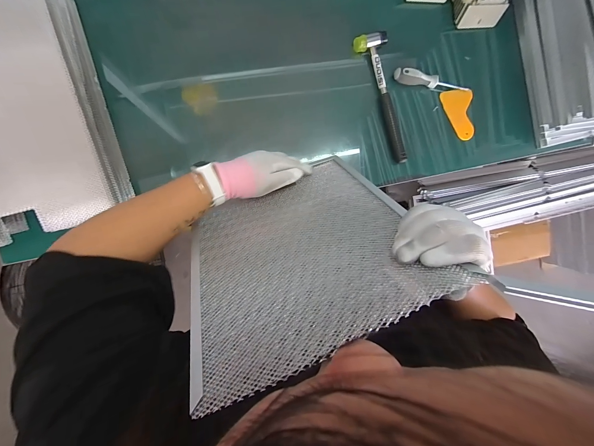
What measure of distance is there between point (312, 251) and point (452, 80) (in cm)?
69.5

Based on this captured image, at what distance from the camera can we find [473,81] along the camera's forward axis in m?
0.649

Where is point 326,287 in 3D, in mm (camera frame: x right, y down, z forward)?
(32, 69, 279)

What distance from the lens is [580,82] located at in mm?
448

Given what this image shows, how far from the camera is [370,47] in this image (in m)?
0.492

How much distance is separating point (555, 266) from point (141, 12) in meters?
1.974

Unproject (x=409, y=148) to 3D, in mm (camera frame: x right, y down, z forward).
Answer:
(407, -268, 954)

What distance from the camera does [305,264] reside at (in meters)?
0.311

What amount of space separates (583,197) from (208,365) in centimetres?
112.4

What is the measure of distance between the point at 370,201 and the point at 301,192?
117mm

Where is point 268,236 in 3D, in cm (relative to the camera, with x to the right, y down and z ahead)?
(-3.9, 1.9, 35.9)

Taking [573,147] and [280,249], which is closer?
[280,249]

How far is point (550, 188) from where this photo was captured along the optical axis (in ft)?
2.355

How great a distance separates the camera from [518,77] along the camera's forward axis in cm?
55.7

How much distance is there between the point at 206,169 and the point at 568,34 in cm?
64.7

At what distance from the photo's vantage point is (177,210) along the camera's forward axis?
0.356 metres

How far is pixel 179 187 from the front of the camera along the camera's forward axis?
14.05 inches

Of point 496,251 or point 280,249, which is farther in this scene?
point 496,251

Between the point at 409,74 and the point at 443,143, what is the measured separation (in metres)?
0.406

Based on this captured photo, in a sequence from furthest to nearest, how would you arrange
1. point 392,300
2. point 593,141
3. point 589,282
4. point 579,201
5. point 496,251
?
1. point 589,282
2. point 496,251
3. point 579,201
4. point 593,141
5. point 392,300

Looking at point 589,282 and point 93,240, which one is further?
point 589,282

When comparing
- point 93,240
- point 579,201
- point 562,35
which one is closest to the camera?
point 93,240

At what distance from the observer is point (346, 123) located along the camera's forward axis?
1182mm
